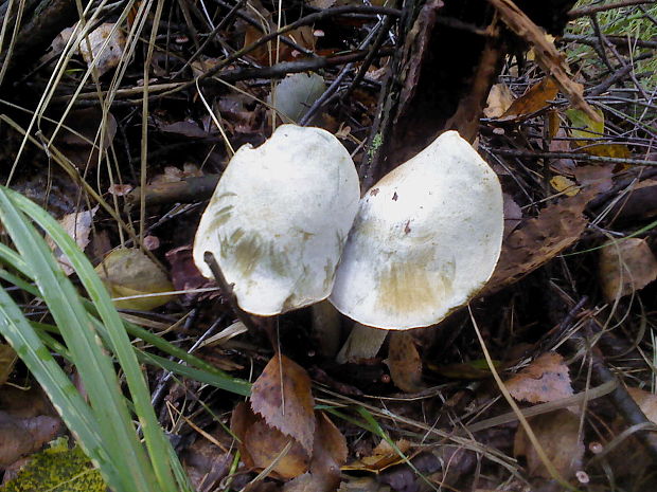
Depth comparison of the point at [463, 349] and the pair of white mushrooms: the farther is the point at [463, 349].
Depth comparison of the yellow leaf @ [134, 279] and the white mushroom @ [423, 239]: the farther is the yellow leaf.
Depth comparison of the mushroom stem @ [326, 328] and the point at [489, 33]: the farther is the mushroom stem @ [326, 328].
The point at [111, 266] has a depth from the camera of 38 cm.
The camera sees the point at [432, 347] at a depth of 38 cm.
Taking depth into account, the mushroom stem @ [326, 328] and the pair of white mushrooms @ [351, 235] are 7 cm apart.
